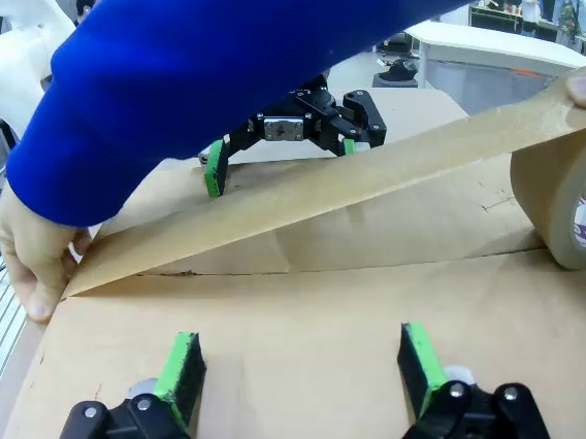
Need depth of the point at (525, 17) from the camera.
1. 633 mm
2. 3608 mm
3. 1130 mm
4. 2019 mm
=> 2
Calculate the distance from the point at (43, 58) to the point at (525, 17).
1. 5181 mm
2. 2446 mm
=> 1
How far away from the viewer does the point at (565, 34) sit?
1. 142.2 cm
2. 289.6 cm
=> 2
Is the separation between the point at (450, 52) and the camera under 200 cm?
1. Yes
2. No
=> 1
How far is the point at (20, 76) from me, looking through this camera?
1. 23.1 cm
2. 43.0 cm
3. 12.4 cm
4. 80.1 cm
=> 2
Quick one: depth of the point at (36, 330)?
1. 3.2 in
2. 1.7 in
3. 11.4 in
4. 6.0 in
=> 3
